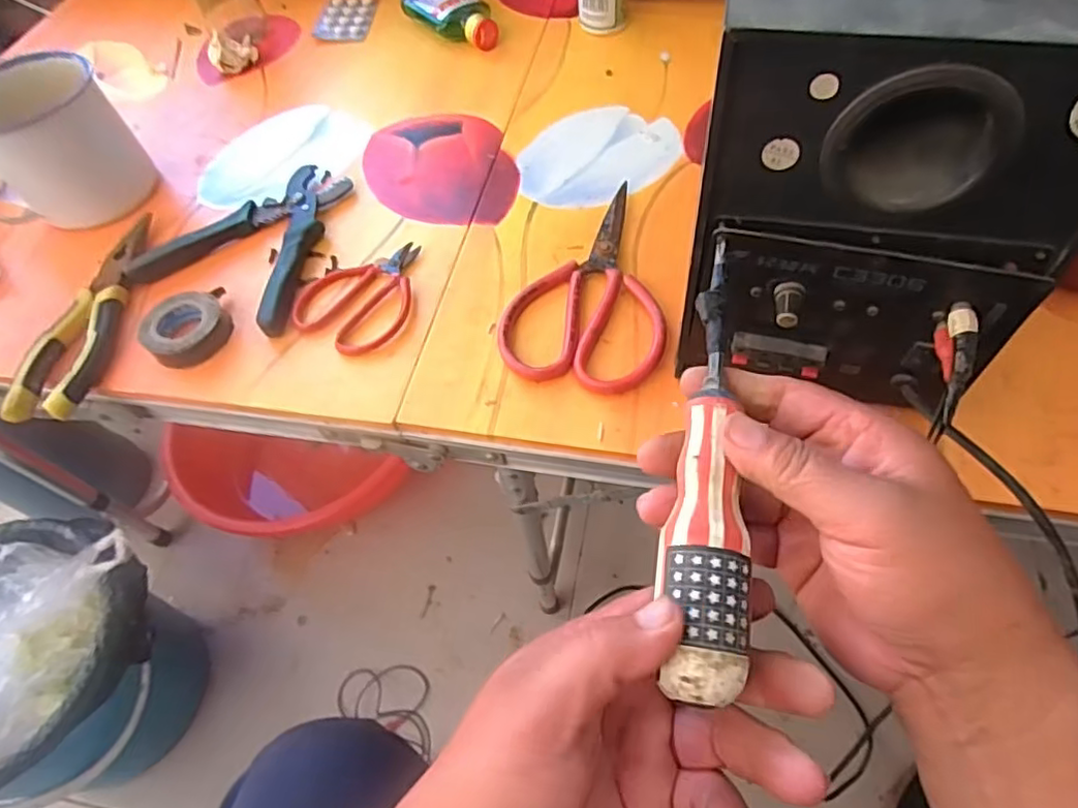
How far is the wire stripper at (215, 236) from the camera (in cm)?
50.0
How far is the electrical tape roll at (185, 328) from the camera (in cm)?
45.2
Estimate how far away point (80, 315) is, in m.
0.459
